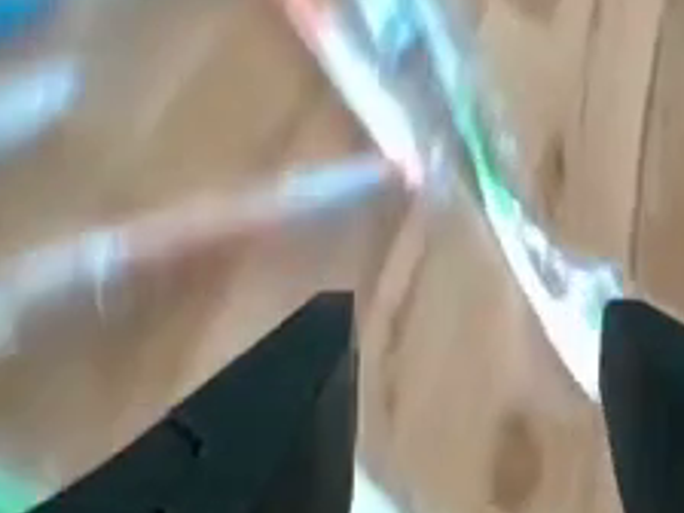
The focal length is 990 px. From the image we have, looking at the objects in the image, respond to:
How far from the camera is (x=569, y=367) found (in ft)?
1.133

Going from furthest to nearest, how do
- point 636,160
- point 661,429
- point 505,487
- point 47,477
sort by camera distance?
point 636,160, point 505,487, point 47,477, point 661,429

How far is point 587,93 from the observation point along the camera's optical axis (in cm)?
43.0

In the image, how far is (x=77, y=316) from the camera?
0.877 feet

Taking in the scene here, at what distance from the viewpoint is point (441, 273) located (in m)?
0.337

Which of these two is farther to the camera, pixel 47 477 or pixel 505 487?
pixel 505 487

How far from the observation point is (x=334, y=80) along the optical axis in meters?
0.352

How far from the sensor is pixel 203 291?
0.290 metres

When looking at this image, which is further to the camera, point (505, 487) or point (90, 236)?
point (505, 487)

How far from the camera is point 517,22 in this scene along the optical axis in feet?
1.409

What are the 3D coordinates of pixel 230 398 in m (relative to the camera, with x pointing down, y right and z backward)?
(0.011, -0.009, -0.080)

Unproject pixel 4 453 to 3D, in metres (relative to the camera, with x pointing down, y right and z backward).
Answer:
(0.046, -0.080, -0.243)

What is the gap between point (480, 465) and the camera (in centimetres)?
31.0

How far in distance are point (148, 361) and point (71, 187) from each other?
0.179 ft

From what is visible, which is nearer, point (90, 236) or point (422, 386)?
point (90, 236)

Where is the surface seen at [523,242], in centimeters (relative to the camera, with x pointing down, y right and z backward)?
(-0.5, 6.7, -36.1)

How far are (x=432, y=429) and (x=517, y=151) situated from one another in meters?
0.131

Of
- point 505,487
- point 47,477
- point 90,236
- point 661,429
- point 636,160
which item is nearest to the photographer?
point 661,429

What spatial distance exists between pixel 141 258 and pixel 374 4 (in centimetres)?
15.4

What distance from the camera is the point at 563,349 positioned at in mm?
347

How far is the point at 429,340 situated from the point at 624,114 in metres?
0.176

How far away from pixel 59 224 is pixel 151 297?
0.106 ft

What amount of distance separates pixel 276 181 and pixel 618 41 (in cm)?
22.3
